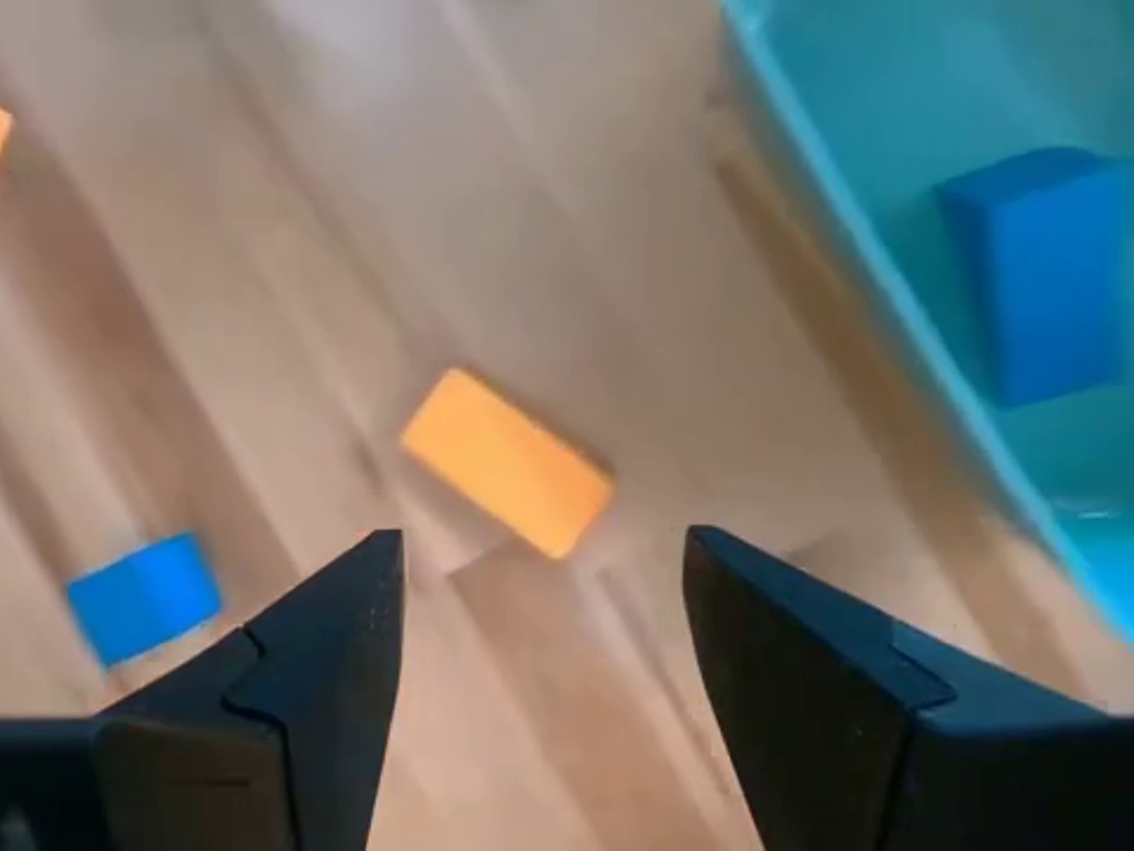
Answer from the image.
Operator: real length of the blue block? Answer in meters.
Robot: ~0.066 m
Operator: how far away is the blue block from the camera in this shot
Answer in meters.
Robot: ~0.195 m
